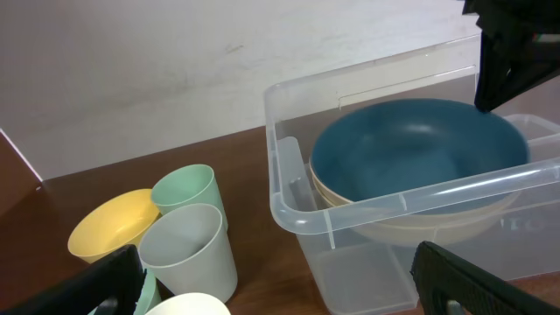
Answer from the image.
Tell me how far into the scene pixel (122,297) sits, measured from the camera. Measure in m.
0.084 m.
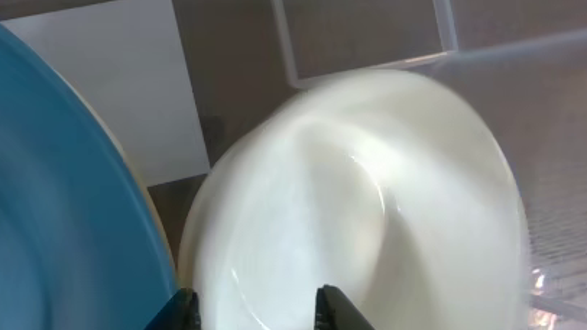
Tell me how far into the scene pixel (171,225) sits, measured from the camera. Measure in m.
0.184 m.
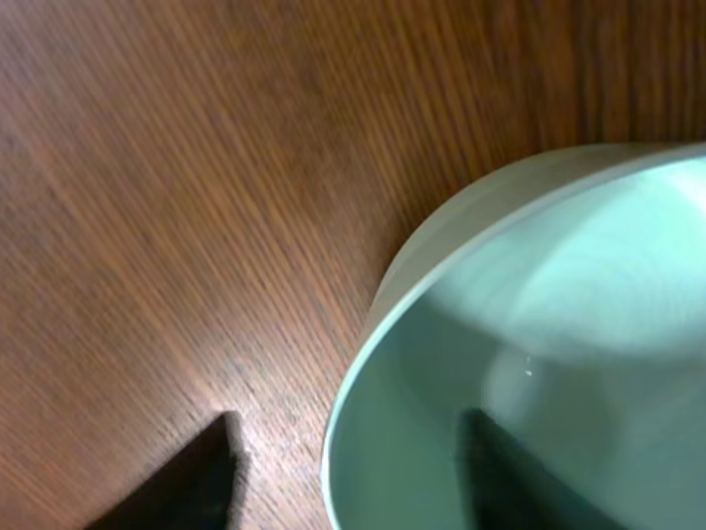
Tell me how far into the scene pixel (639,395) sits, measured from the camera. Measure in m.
0.130 m.
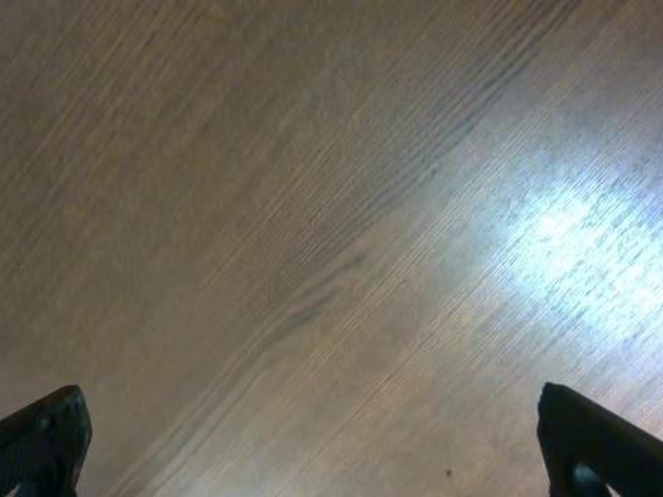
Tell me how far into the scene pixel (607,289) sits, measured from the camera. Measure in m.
0.331 m.
